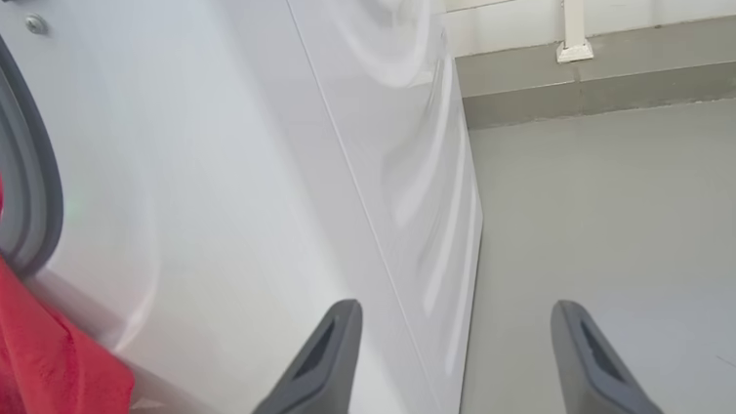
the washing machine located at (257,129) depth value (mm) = 200
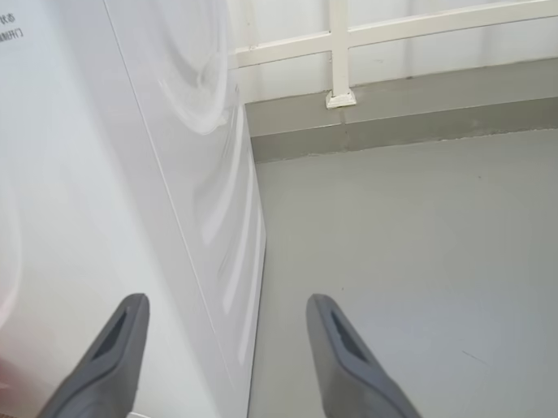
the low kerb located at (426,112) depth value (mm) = 891
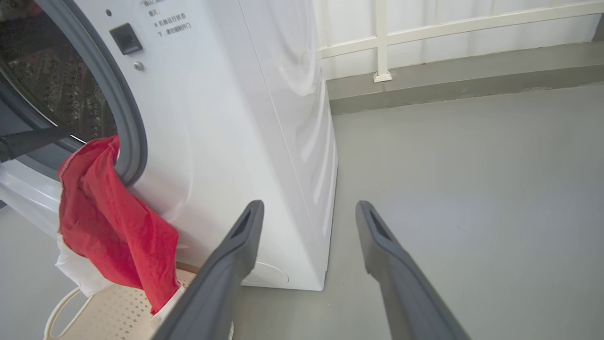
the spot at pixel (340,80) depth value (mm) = 962
